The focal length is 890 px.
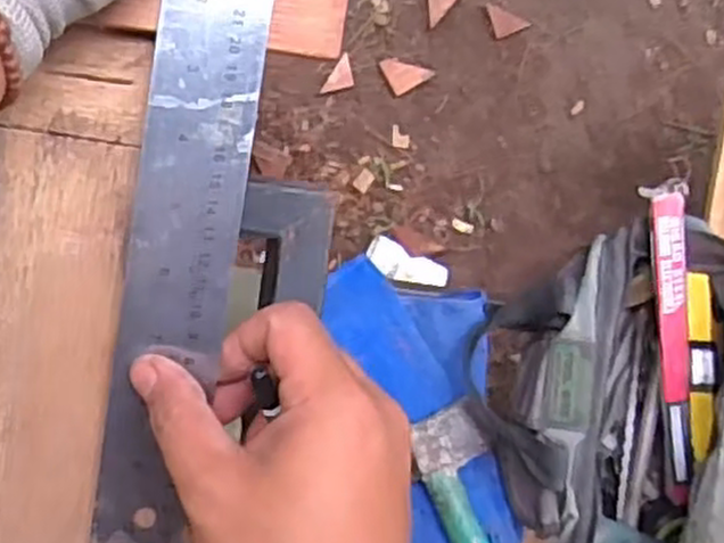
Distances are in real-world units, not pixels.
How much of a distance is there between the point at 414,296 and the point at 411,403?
0.345 ft

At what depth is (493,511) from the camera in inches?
34.49

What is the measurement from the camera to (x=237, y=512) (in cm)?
28.7

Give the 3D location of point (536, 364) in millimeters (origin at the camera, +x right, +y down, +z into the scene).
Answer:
(159, 85, 864)

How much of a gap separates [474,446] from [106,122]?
625 millimetres

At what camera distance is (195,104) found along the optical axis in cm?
31.7

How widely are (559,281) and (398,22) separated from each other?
77.7 centimetres

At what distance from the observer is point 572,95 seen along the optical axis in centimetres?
154.2

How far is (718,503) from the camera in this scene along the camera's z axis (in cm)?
84.3

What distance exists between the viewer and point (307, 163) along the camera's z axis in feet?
4.85

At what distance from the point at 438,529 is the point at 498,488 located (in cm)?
7.0

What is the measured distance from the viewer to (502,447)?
2.841 feet

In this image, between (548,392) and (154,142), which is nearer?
(154,142)

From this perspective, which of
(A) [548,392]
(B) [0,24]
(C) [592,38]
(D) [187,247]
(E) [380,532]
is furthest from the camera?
(C) [592,38]

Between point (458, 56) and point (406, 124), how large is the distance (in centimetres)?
14.2

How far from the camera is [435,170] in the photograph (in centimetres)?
153.3

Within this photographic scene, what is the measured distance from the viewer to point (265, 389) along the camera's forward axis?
31.9cm

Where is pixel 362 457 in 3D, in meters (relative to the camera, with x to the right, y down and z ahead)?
(-0.001, 0.060, 0.298)

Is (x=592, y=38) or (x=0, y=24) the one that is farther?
(x=592, y=38)

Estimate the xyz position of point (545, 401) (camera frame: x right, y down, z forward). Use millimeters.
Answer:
(162, 115, 837)

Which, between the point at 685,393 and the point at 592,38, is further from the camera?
the point at 592,38

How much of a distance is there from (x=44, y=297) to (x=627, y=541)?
69.9 centimetres

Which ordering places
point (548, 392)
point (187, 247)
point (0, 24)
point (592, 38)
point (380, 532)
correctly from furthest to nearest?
point (592, 38) > point (548, 392) > point (187, 247) > point (380, 532) > point (0, 24)
